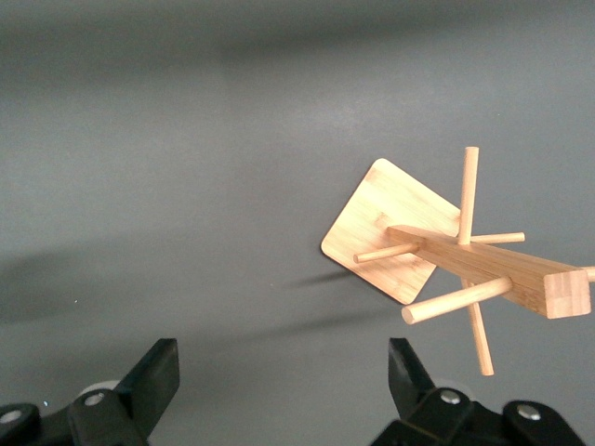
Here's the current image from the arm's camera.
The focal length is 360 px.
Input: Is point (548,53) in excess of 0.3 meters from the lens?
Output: Yes.
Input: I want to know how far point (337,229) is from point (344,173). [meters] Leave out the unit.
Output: 0.08
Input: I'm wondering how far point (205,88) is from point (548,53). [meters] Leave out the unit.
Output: 0.50
